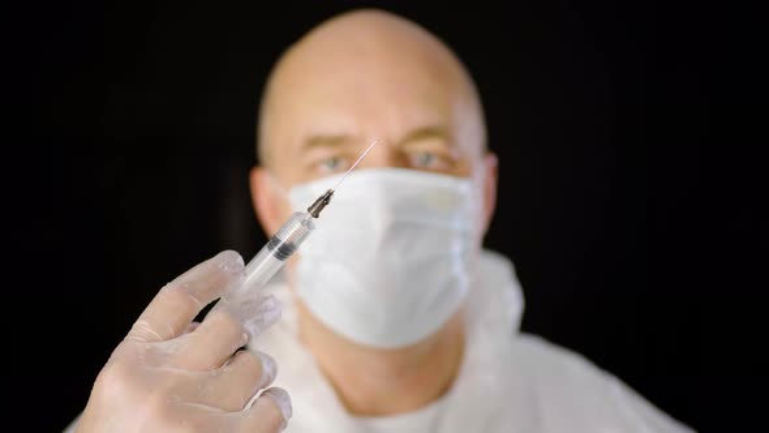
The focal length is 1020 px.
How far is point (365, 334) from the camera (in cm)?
65.8
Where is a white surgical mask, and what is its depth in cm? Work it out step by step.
Pixel: (389, 253)
Endpoints: (314, 314), (476, 180)
Size in pixels = sqrt((476 - 314)**2 + (314 - 180)**2) = 210 px
Real size ~ 13.5 cm
Distance = focal length * real size / size in pixels = 1020 * 13.5 / 210 = 65.6 cm
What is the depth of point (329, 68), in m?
0.69
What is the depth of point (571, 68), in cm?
85.7
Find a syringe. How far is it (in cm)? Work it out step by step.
Pixel: (284, 243)
Endpoints: (232, 300), (376, 141)
Size in pixels = sqrt((376 - 232)**2 + (300 - 141)**2) = 215 px
Real size ~ 11.3 cm
Distance = focal length * real size / size in pixels = 1020 * 11.3 / 215 = 53.6 cm
